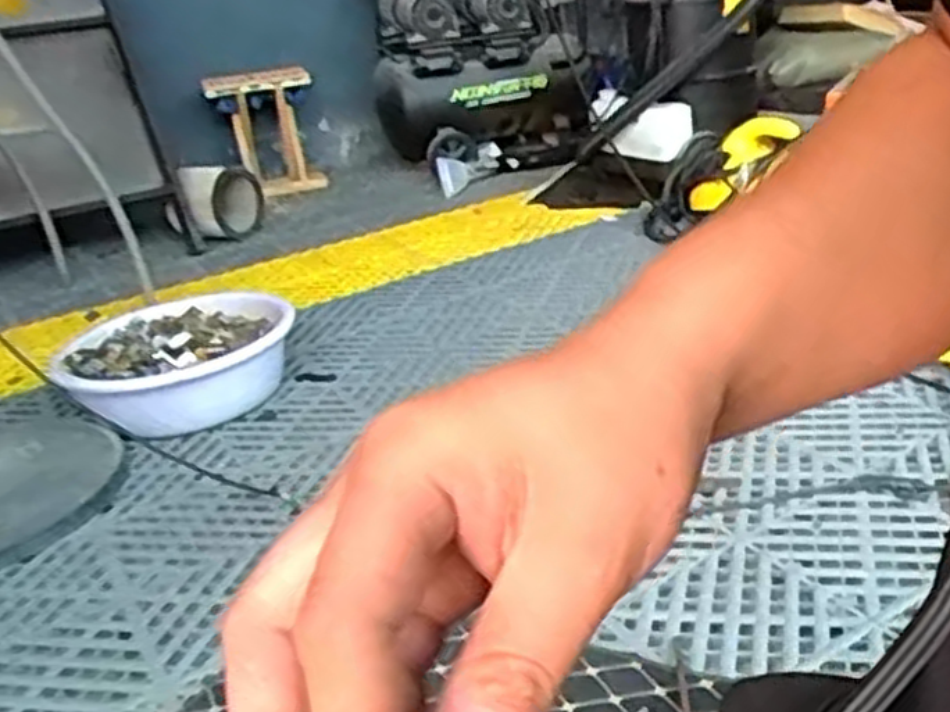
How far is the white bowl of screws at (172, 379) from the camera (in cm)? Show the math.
Endpoints: (48, 370), (295, 322)
True size ≈ 41.8 cm
Size in pixels = √((295 − 48)² + (370 − 322)²) = 252 px
Focal length ≈ 990 px
Depth = focal length × true size ÷ size in pixels = 990 × 41.8 ÷ 252 = 164.2 cm
